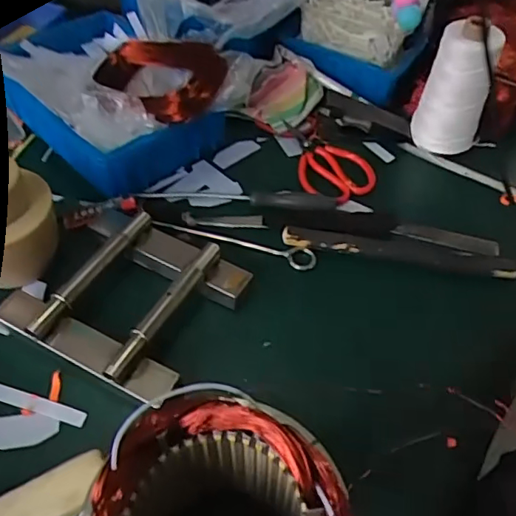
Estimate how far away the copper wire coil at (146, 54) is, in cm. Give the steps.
Edge pixels: (93, 75), (227, 74)
True size: about 16.2 cm
Size in pixels = sqrt((227 - 93)^2 + (75 - 74)^2) = 134 px
Focal length: about 550 px
Distance = focal length * true size / size in pixels = 550 * 16.2 / 134 = 66.5 cm
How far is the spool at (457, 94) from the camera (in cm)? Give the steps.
Edge pixels: (477, 18), (435, 153)
True size: about 18.0 cm
Size in pixels = sqrt((477 - 435)^2 + (153 - 18)^2) = 141 px
Distance = focal length * true size / size in pixels = 550 * 18.0 / 141 = 70.2 cm
